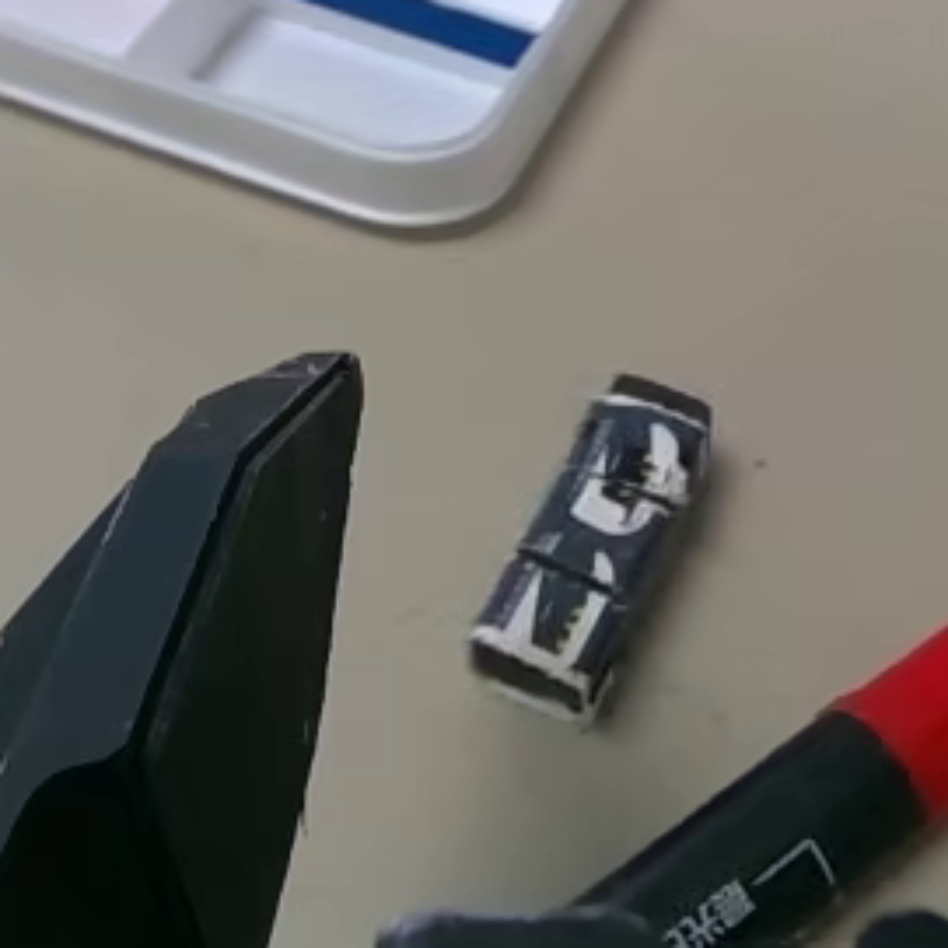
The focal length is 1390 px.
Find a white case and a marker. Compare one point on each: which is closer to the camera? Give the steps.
White case: at (330, 12), depth: about 24.6 cm
Marker: at (774, 851), depth: about 15.4 cm
Depths: 15.4 < 24.6
Closer to the camera: marker
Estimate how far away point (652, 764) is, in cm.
17.1
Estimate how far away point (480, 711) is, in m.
0.174
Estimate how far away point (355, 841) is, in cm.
16.4
